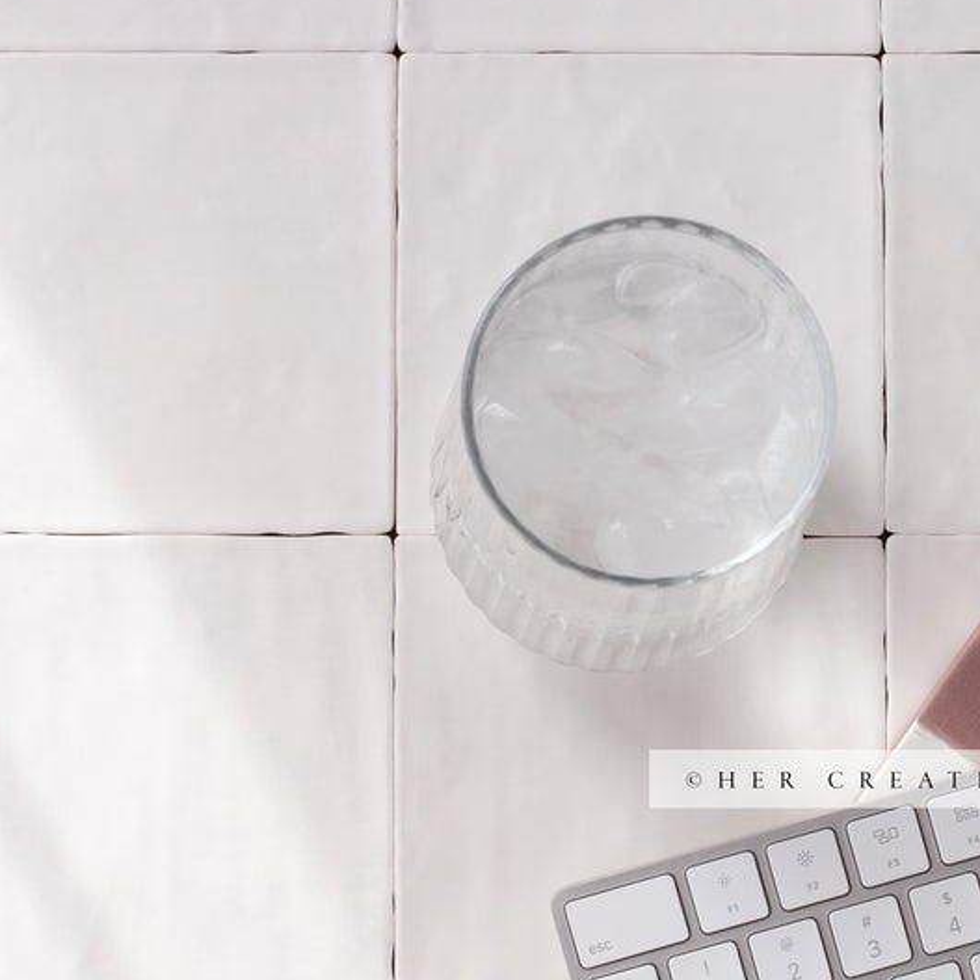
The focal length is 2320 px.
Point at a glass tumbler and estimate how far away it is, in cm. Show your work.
Position in the image: (633, 443)
Edges: (556, 657), (713, 227)
Size in the image = sqrt((713 - 556)^2 + (657 - 227)^2) = 458 px
Physical size: about 9.9 cm
Depth = focal length * physical size / size in the image = 2320 * 9.9 / 458 = 50.1 cm
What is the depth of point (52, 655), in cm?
54.3
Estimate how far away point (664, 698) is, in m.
0.54
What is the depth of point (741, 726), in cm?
53.8
